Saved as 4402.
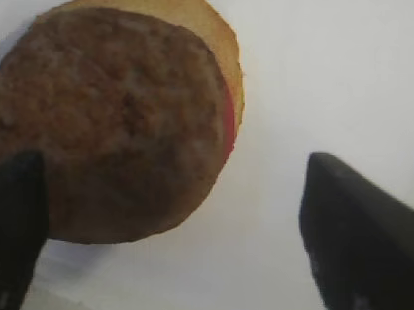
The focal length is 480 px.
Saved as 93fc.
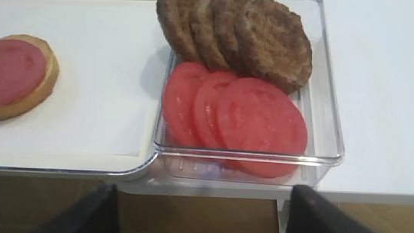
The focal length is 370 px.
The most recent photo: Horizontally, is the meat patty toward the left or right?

right

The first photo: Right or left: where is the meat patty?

left

